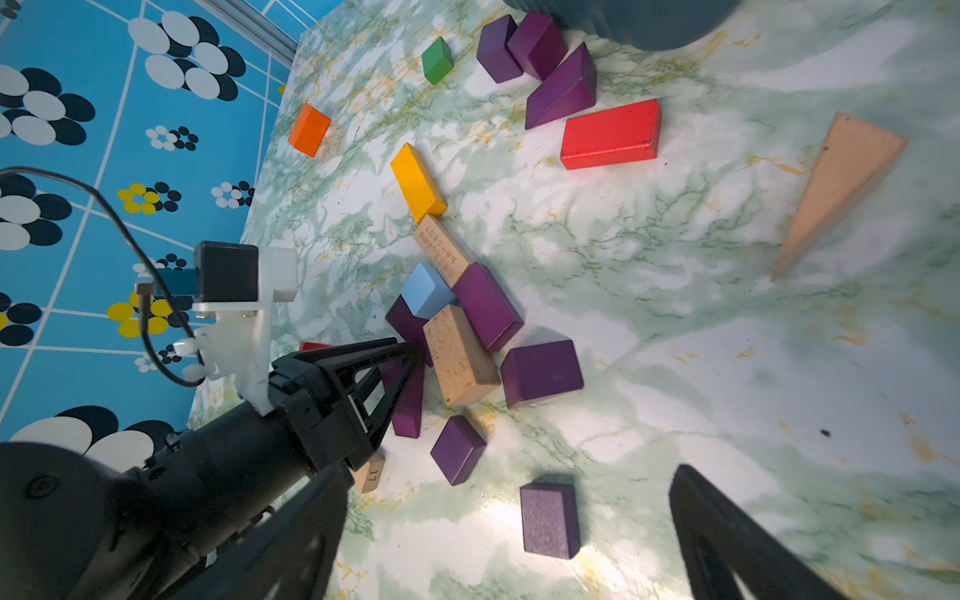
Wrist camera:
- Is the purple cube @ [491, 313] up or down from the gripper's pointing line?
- Shift down.
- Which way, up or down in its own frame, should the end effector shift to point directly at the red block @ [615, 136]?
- Move the gripper up.
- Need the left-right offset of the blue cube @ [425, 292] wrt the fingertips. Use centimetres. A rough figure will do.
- Looks like 6cm to the left.
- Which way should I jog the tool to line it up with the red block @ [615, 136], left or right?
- From what I can see, right.
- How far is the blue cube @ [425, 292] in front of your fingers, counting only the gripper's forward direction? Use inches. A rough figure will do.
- Still 6in.
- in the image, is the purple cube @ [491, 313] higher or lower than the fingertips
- In the image, the purple cube @ [491, 313] appears higher than the fingertips.
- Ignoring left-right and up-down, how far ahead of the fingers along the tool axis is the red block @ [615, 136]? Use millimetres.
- Still 167mm.
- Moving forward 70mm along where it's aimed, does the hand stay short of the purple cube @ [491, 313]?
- Yes.
